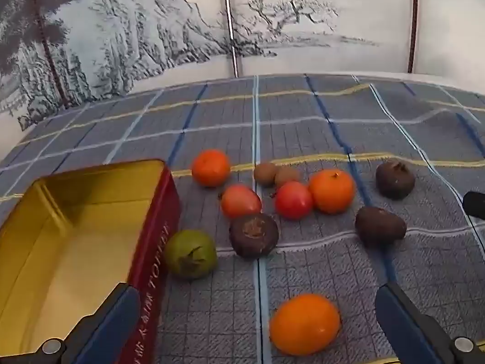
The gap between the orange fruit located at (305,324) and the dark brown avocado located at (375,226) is 69 mm.
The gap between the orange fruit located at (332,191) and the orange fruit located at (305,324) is 93 mm.
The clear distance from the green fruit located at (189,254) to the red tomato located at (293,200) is 63 mm.
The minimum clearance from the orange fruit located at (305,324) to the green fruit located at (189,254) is 60 mm.
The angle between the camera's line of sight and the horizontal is 37°.
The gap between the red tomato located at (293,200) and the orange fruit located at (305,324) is 87 mm.
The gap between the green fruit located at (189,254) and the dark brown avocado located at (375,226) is 105 mm.
